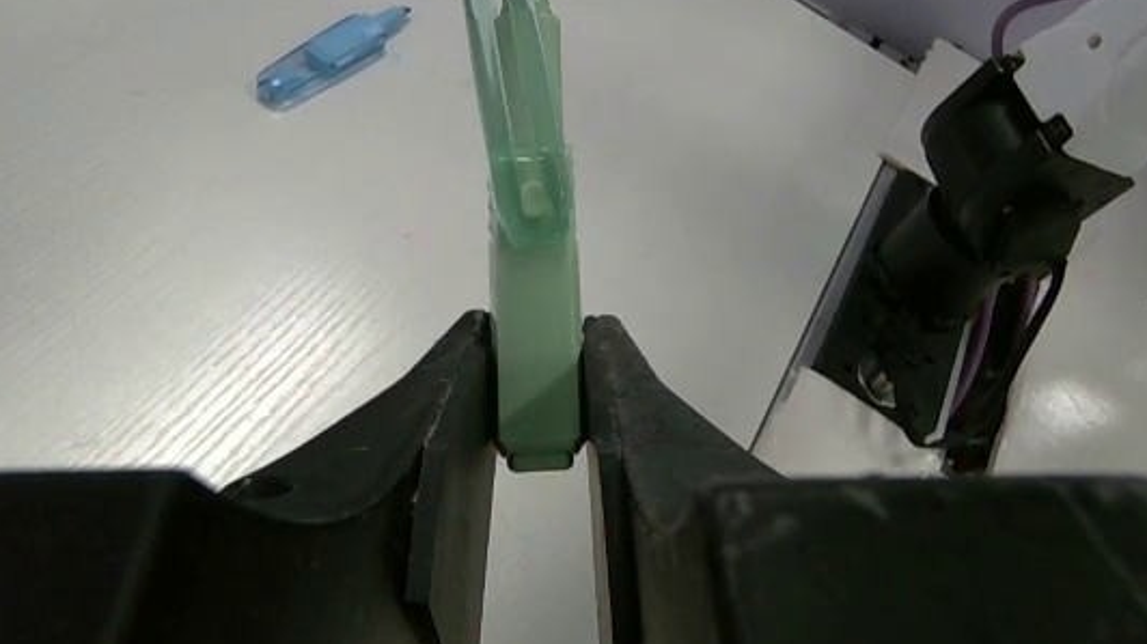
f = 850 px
1. Tell me the width of the blue-capped pen located at (350, 44) in the real world. Give it in centimetres. A rough figure will do. Spell it out.
three centimetres
2. Let me know the depth of the blue-capped pen located at (350, 44). Give it in centimetres. A rough figure will do. Spell it out.
forty-seven centimetres
3. what's the real distance the pale green marker located at (514, 26) to the blue-capped pen located at (350, 44)
Give it in centimetres. A rough figure will do. Spell it out.
thirty-eight centimetres
